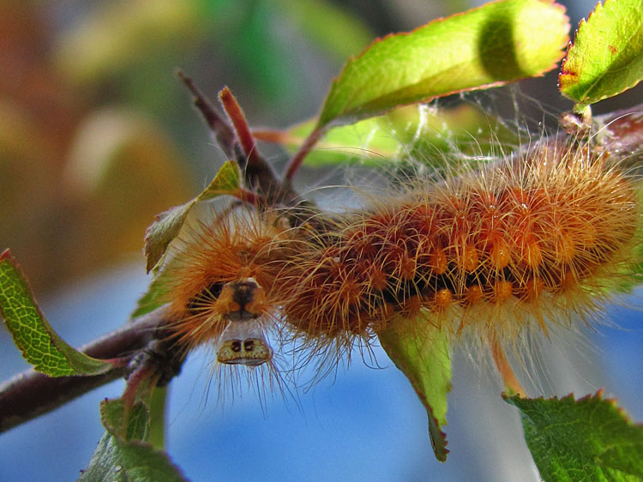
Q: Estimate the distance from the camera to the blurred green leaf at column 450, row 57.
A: In this image, the depth of the blurred green leaf at column 450, row 57 is roughly 2.5 inches.
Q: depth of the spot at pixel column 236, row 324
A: The spot at pixel column 236, row 324 lies at roughly 2.4 inches from the camera.
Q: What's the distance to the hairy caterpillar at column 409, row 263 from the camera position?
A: Measured from the camera, the hairy caterpillar at column 409, row 263 is 2.4 inches away.
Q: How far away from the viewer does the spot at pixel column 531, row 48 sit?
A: Judging by eye, the spot at pixel column 531, row 48 is 2.4 inches from the camera.
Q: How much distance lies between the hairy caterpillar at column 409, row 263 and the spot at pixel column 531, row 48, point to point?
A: The distance separating the hairy caterpillar at column 409, row 263 and the spot at pixel column 531, row 48 is roughly 0.7 inches.
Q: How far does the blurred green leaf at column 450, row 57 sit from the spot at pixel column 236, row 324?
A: The distance of the spot at pixel column 236, row 324 from the blurred green leaf at column 450, row 57 is about 1.0 inches.
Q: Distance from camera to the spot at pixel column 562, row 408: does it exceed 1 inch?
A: Yes.
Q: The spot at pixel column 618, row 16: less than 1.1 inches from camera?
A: No.
